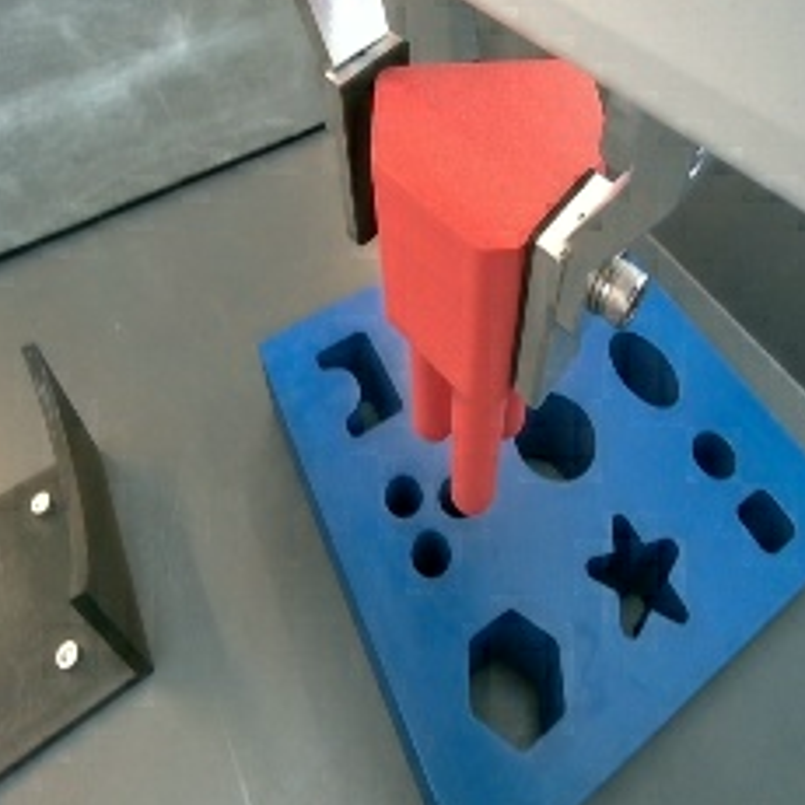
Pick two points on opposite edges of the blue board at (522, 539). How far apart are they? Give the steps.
True span ≈ 23.1 cm
Edge pixels: (353, 605), (784, 438)
Span in the image = sqrt((784 - 353)^2 + (605 - 438)^2) = 462 px
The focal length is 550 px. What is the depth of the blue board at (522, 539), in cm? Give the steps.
Distance from the camera = focal length * true span / span in the image = 550 * 23.1 / 462 = 27.5 cm
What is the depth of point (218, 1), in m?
0.45
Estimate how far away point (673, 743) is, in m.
0.26
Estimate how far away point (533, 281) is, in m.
0.11
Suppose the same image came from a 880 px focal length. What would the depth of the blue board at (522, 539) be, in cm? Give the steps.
Distance from the camera = focal length * true span / span in the image = 880 * 23.1 / 462 = 44.0 cm
